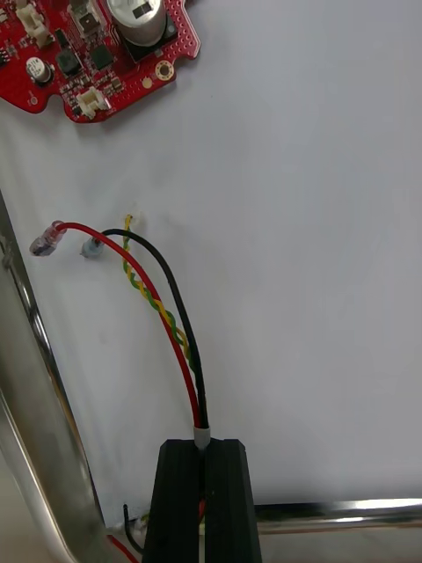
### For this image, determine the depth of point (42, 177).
135 millimetres

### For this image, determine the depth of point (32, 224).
141 millimetres

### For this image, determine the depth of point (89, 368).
159 millimetres

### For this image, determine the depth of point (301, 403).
152 millimetres

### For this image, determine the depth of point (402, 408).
148 millimetres

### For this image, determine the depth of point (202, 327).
146 millimetres

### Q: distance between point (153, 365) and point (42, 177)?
90 millimetres

